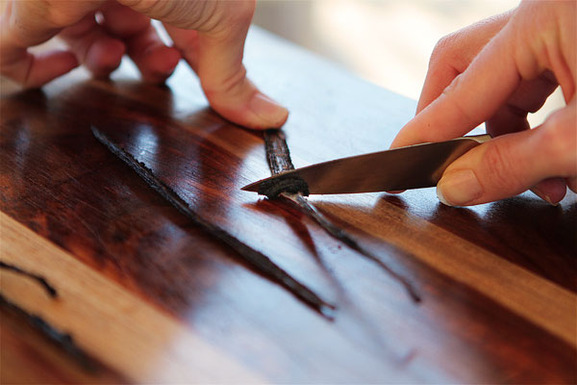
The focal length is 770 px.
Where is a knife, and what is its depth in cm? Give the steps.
Pixel: (374, 169)
Edges: (241, 189), (489, 137)
Apparent span = sqrt((489 - 241)^2 + (189 - 137)^2) = 253 px
Real span ≈ 9.2 cm
Distance from the camera = focal length * real span / apparent span = 770 * 9.2 / 253 = 28.0 cm
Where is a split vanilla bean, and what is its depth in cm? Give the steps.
Pixel: (221, 233)
Edges: (92, 131), (331, 316)
Apparent span = sqrt((331 - 92)^2 + (316 - 131)^2) = 302 px
Real span ≈ 9.7 cm
Distance from the camera = focal length * real span / apparent span = 770 * 9.7 / 302 = 24.7 cm
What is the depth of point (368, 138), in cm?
34.3
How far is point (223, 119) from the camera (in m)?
0.35
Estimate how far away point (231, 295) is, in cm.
23.5
